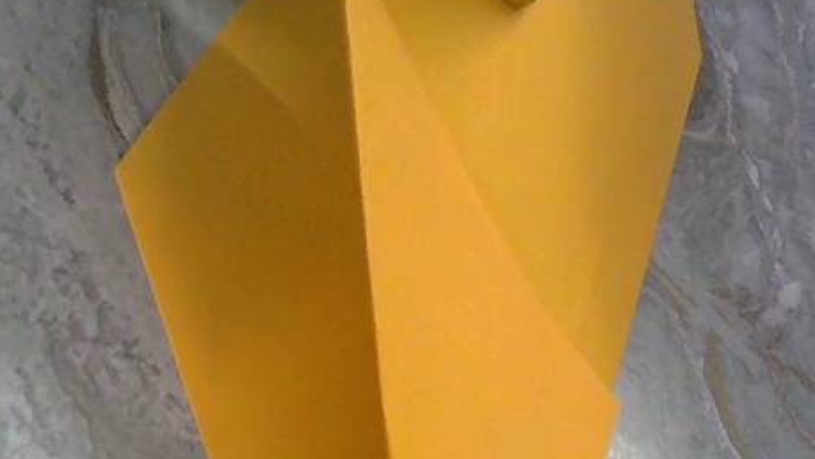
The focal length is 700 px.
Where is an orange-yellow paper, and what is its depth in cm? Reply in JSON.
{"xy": [395, 193], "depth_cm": 8.0}
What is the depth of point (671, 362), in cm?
14.2
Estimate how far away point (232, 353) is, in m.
0.109
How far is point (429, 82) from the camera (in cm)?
8.6
